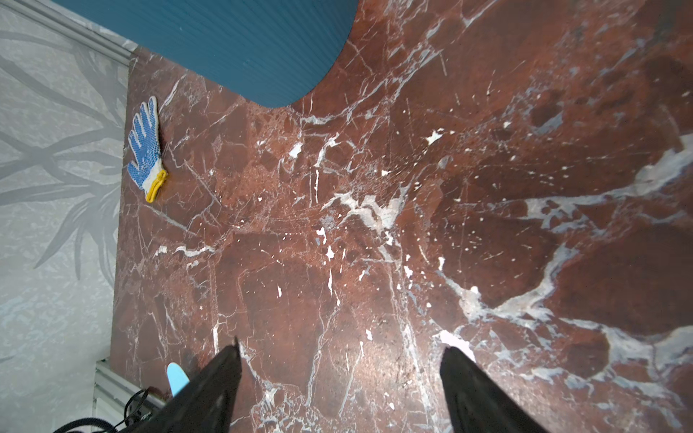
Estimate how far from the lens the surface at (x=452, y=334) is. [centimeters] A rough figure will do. 19 cm
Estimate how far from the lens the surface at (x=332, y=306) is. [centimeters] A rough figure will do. 25 cm
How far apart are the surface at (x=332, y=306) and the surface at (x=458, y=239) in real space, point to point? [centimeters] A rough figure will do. 13 cm
